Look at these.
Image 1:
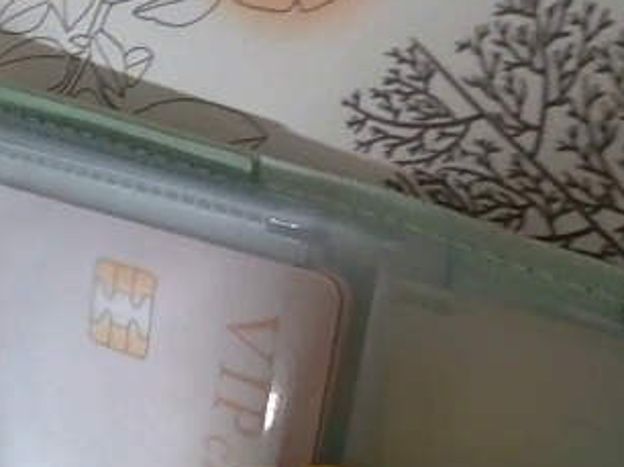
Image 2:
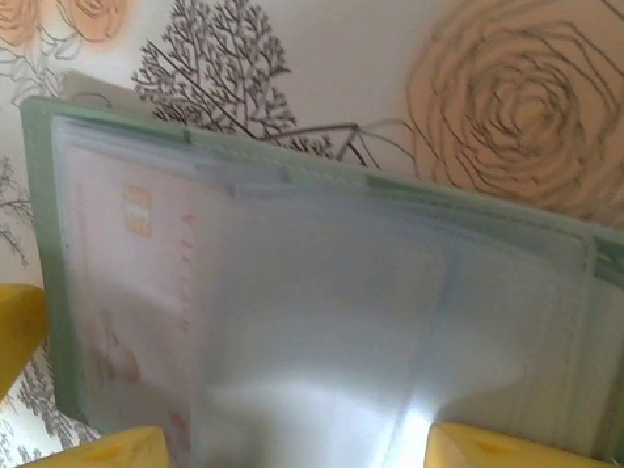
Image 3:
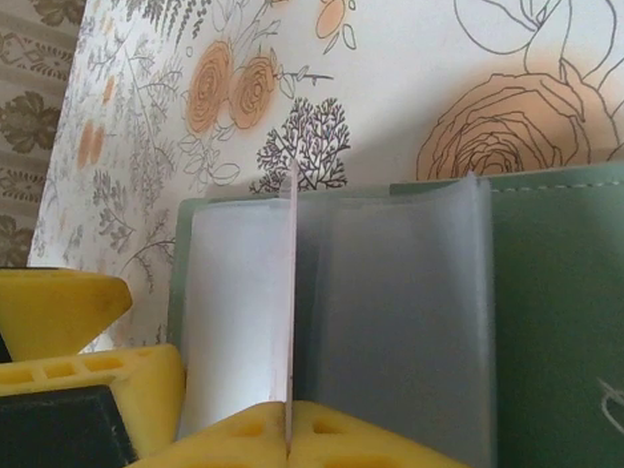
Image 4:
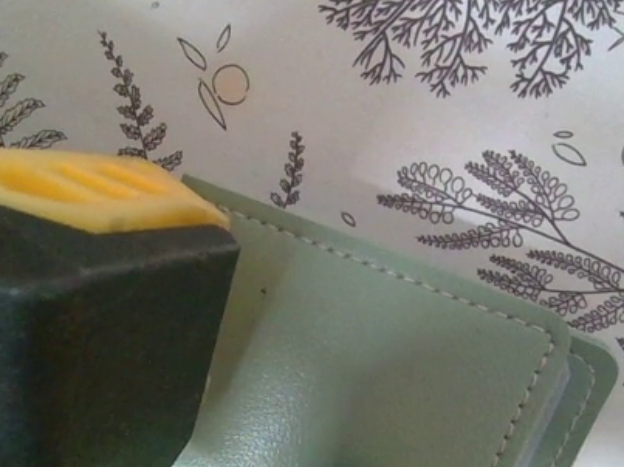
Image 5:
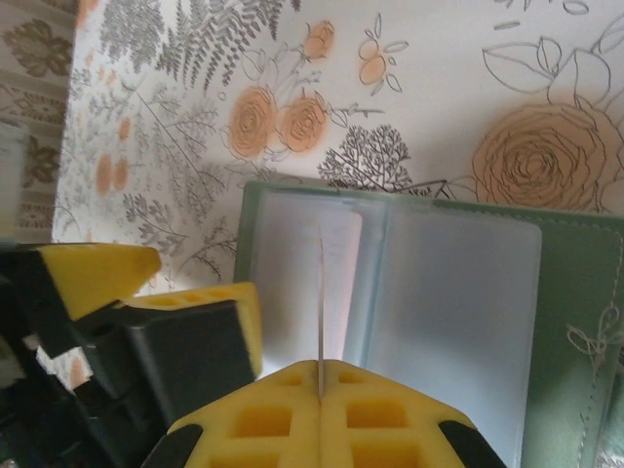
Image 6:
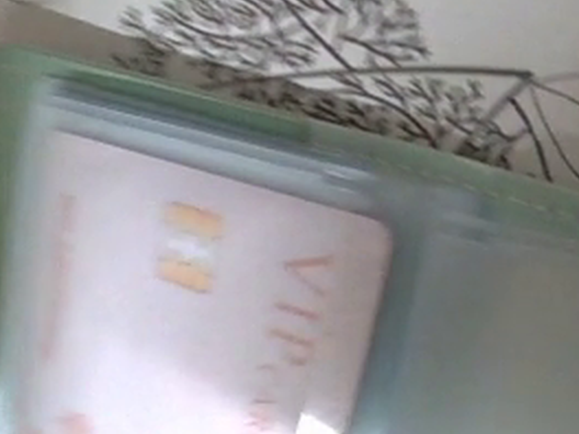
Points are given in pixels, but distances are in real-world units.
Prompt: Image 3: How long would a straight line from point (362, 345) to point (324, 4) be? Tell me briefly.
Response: Roughly 10.3cm in a straight line.

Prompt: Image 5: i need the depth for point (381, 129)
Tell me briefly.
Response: Somewhere near 15.6cm.

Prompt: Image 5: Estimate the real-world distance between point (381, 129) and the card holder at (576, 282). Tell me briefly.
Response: They're about 8.8cm apart.

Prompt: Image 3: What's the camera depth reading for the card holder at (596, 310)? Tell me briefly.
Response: That's 8.0cm.

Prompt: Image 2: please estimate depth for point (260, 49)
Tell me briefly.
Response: It's 10.0cm away.

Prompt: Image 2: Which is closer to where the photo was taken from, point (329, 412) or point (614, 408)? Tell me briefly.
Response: Point (614, 408), I think.

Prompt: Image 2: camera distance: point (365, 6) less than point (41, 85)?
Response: Yes

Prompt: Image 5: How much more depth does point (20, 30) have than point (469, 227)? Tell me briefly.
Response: The gap is 32.9cm.

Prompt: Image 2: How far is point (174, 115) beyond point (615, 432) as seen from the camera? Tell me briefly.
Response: Depth difference is 4.2cm.

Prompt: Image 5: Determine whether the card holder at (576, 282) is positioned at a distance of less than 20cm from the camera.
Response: Yes

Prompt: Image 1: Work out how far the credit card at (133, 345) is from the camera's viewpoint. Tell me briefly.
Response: Roughly 10.6cm from the viewpoint.

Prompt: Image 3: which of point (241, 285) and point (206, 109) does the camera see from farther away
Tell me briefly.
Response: The more distant is point (206, 109).

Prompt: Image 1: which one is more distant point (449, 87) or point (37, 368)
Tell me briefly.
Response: Point (37, 368), by depth.

